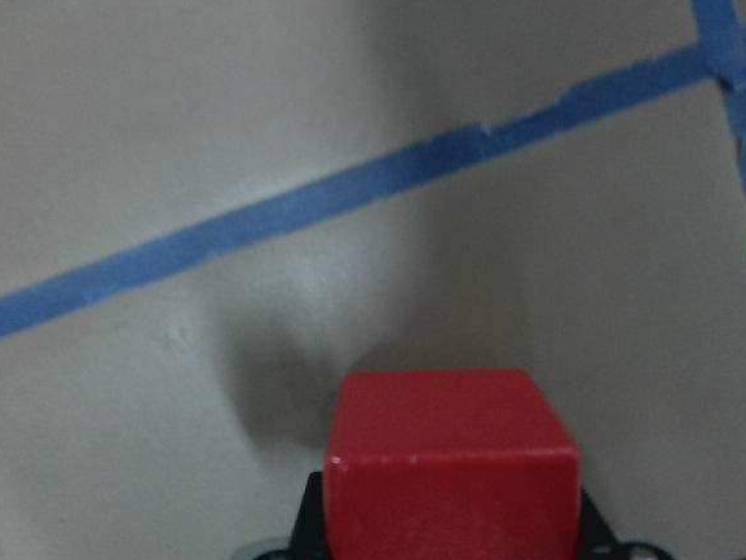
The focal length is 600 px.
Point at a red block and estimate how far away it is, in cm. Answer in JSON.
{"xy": [450, 477], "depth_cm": 11.2}
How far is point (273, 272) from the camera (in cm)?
15.6
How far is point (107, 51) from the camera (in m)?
0.144
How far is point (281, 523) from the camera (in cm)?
17.0
